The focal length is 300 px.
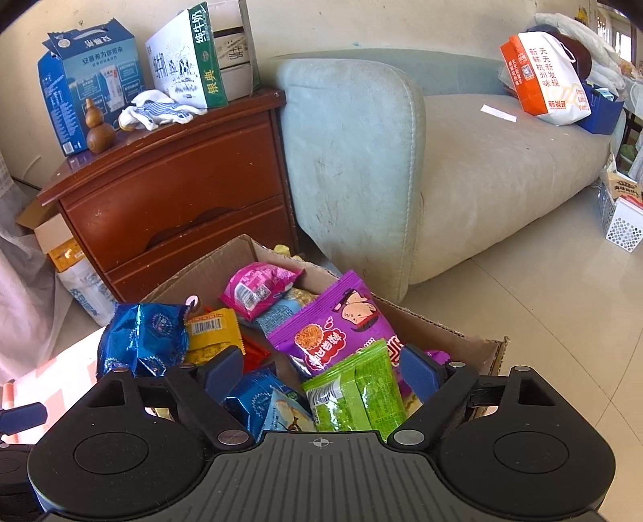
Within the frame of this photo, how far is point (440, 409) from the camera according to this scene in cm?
6.6

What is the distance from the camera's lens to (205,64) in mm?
365

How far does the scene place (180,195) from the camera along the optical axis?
50.8 centimetres

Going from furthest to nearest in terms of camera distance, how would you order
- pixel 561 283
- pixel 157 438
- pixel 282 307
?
pixel 561 283, pixel 282 307, pixel 157 438

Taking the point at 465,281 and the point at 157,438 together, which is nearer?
the point at 157,438

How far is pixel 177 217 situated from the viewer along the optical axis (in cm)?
52.9

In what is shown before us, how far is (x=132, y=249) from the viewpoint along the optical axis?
0.512 meters

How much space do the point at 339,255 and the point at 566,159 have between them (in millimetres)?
745

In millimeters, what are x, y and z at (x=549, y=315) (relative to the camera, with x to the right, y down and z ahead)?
(614, 100, 639)

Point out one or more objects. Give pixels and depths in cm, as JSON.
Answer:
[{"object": "pink packet", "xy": [257, 285], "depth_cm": 29.2}, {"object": "green packet", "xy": [358, 390], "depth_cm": 17.9}, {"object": "purple packet", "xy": [334, 329], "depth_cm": 22.4}, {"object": "orange-and-white bag", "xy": [543, 80], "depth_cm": 66.0}, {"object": "wooden gourd", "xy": [99, 129], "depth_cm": 36.3}, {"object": "cardboard box", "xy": [225, 265], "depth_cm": 32.5}]

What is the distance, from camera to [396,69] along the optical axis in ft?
0.928

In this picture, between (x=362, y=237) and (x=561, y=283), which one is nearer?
(x=362, y=237)

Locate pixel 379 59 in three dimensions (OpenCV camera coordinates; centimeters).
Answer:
(19.9, -76.2, 83.0)

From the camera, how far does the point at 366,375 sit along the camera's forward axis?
0.590 ft

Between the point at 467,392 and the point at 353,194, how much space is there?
1.235 ft

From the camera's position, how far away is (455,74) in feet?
3.085

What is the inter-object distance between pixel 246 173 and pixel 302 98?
196 millimetres

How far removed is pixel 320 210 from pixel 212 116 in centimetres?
26.1
